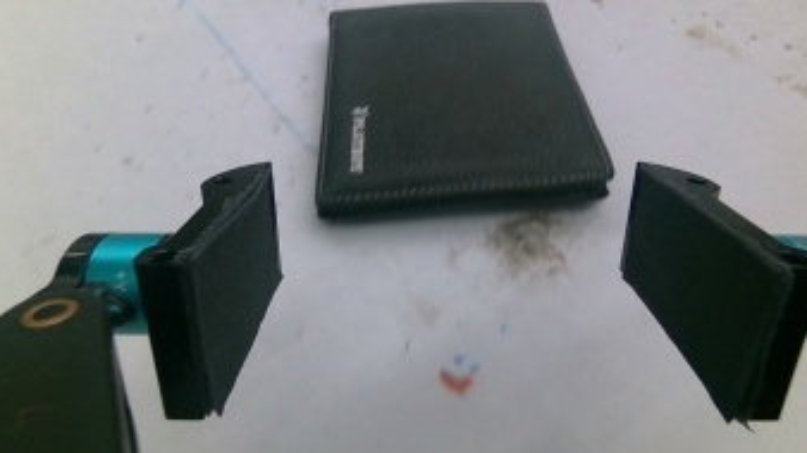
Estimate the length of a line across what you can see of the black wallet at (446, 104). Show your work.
Real span ≈ 9.6 cm
Endpoints: (324, 114), (581, 94)
Span in pixels = √((581 − 324)² + (114 − 94)²) = 258 px
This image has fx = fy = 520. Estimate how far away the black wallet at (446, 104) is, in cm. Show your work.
Depth = focal length × real span ÷ span in pixels = 520 × 9.6 ÷ 258 = 19.3 cm
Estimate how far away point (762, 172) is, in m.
0.183
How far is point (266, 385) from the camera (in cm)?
14.1
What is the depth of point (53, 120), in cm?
21.9
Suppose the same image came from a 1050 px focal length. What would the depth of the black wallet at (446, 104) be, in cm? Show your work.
Depth = focal length × real span ÷ span in pixels = 1050 × 9.6 ÷ 258 = 39.1 cm
